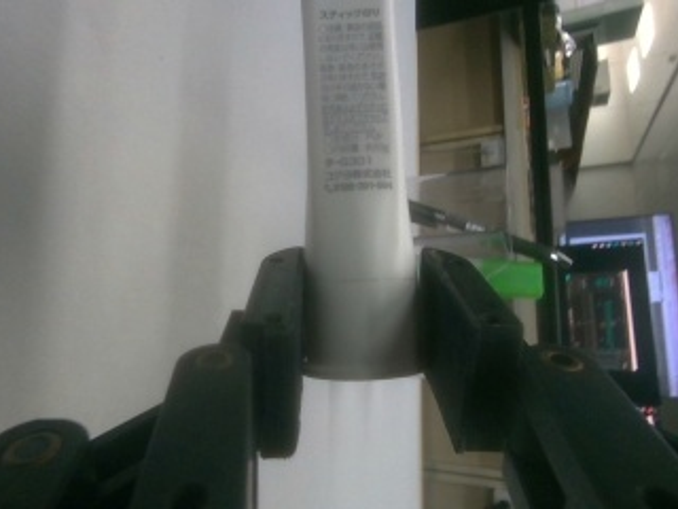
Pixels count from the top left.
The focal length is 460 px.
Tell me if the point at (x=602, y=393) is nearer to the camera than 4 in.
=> Yes.
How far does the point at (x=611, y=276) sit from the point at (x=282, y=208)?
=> 60.0 in.
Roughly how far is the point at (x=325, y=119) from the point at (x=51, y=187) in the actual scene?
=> 3.3 in.
